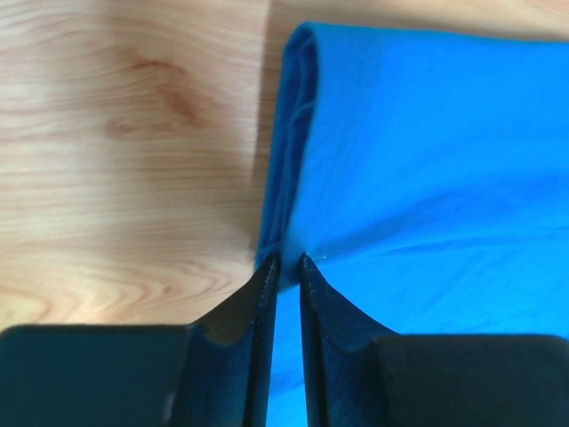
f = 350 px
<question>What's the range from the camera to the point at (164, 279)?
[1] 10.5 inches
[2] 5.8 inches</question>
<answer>[2]</answer>
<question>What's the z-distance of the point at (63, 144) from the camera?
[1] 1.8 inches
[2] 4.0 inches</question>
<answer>[2]</answer>
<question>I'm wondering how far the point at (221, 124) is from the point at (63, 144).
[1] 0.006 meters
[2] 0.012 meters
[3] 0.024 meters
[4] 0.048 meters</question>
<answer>[4]</answer>
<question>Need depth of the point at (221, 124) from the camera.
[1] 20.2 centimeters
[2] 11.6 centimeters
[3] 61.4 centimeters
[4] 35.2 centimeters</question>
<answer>[2]</answer>
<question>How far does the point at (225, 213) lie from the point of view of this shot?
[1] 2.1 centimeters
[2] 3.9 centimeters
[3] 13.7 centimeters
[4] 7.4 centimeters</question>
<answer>[3]</answer>
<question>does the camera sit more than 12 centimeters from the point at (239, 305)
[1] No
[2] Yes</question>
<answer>[1]</answer>
